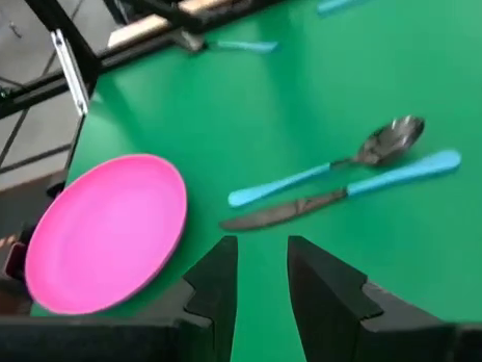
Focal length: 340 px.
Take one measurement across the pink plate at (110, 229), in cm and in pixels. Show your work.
Actual size ≈ 19.1 cm
Opposite edges: (38, 303), (174, 167)
Size in the image = √((174 − 38)² + (303 − 167)²) = 192 px
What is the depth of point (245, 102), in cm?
45.2
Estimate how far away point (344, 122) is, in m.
0.37
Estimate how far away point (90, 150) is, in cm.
50.9
